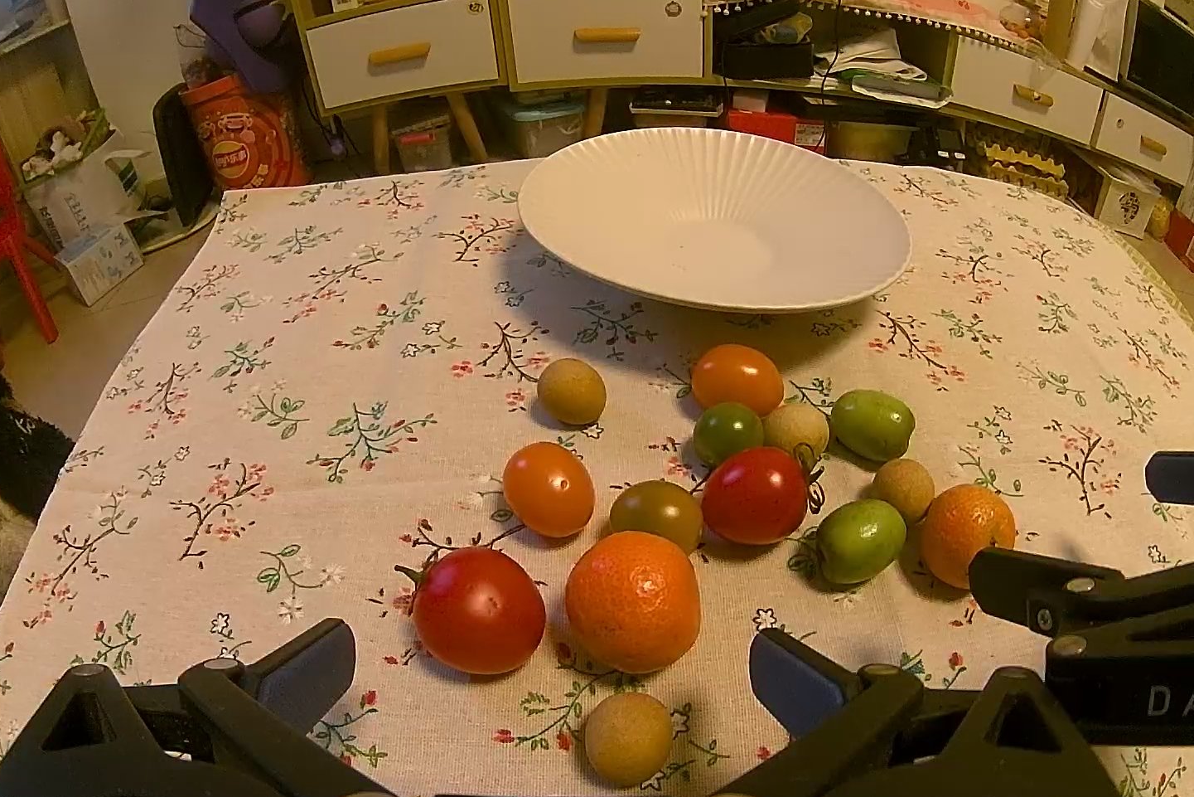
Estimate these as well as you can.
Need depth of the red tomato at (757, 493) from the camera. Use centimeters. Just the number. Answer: 19.6
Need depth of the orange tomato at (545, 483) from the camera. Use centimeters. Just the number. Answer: 21.1
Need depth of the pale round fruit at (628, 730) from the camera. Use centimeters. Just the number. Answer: 16.2
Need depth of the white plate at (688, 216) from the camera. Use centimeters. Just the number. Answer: 34.1
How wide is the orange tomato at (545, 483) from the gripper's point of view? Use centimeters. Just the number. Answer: 3.5
